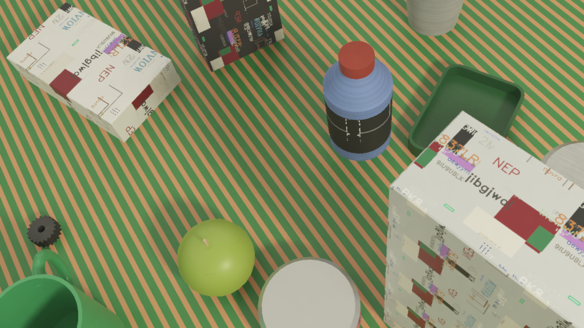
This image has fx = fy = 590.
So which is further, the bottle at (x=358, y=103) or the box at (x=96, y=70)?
The box.
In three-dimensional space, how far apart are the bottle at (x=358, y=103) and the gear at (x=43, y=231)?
327 mm.
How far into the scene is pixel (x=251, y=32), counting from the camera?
637 mm.
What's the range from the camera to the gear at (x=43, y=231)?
574 mm.
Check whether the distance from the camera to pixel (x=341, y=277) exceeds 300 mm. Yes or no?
Yes.
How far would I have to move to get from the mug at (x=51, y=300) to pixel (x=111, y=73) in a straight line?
245 mm.
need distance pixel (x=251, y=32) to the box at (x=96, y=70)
171 mm.
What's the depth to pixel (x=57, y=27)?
669 mm.
